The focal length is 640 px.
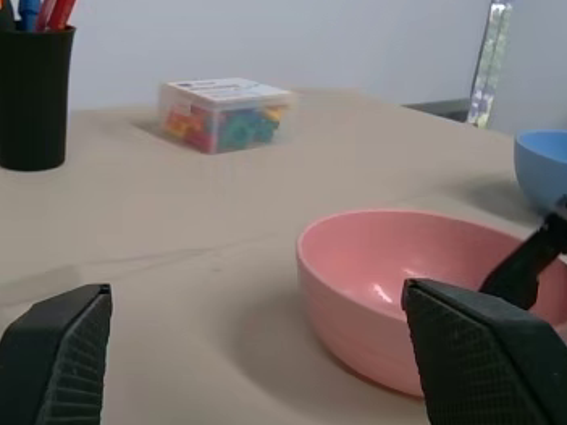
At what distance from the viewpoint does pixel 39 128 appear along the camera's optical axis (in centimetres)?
54.9

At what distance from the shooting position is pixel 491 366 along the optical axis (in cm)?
7.5

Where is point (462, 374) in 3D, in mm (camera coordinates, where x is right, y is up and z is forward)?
(23, -21, 84)

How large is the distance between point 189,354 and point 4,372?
0.264 meters

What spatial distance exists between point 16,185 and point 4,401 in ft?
1.683

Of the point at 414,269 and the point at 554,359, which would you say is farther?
the point at 414,269

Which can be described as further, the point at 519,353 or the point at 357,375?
the point at 357,375

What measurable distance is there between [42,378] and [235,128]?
62.1 cm

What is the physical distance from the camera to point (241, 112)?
2.216 ft

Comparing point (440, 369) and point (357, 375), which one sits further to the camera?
point (357, 375)

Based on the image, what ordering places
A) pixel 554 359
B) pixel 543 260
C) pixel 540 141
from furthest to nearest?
pixel 540 141 → pixel 543 260 → pixel 554 359

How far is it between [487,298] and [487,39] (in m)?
1.439

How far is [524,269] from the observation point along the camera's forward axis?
0.310m

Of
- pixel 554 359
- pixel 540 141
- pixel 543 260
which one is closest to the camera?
pixel 554 359

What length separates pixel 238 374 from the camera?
0.311 metres

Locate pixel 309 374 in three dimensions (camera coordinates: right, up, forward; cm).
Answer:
(1.3, -8.1, 31.7)

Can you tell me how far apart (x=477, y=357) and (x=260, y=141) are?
0.642 meters

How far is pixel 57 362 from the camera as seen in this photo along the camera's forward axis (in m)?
0.068

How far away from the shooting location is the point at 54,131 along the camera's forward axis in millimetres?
563

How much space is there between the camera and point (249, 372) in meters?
0.314

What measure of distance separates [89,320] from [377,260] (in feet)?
1.038

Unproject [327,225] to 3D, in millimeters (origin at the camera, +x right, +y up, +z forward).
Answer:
(24, -8, 362)

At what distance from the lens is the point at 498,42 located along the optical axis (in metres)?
1.447
